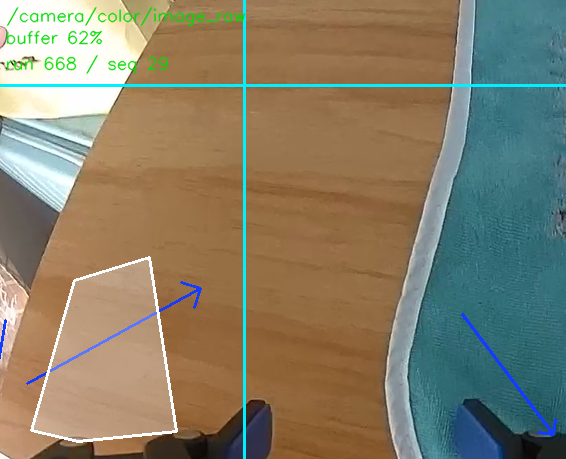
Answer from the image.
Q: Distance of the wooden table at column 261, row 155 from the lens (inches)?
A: 9.3
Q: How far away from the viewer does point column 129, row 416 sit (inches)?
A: 7.8
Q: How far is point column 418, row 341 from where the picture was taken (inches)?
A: 7.0
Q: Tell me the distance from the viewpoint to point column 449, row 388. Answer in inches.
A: 6.5
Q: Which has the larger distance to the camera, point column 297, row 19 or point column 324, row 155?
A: point column 297, row 19
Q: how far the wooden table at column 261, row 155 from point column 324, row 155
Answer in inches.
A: 1.2
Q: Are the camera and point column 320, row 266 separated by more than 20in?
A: no
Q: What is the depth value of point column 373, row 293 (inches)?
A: 7.7
